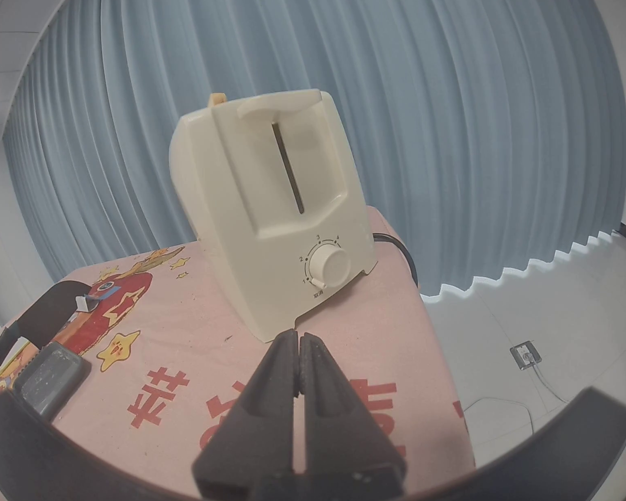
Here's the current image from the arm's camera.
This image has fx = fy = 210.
<question>Estimate the camera's range to point <270, 56>. (in mm) Roughly is fine. Tell me briefly.</question>
<answer>Relative to the camera, point <270, 56> sits at a depth of 582 mm.</answer>
<question>Estimate the camera's range to point <119, 189>. (in mm) Roughly is fine. Tell me briefly.</question>
<answer>Relative to the camera, point <119, 189> sits at a depth of 909 mm.</answer>
<question>Estimate the camera's range to point <398, 133>. (in mm) Roughly is fine. Tell me briefly.</question>
<answer>Relative to the camera, point <398, 133> sits at a depth of 671 mm.</answer>
